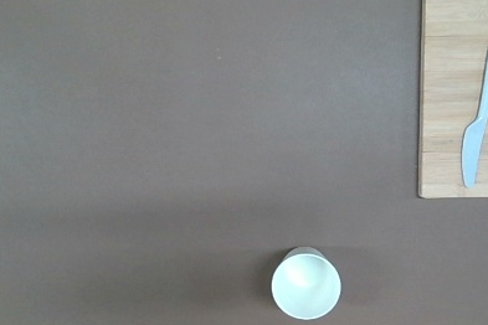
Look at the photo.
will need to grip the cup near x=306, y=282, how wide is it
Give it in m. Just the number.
0.080
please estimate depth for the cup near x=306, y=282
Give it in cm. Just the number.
56.5
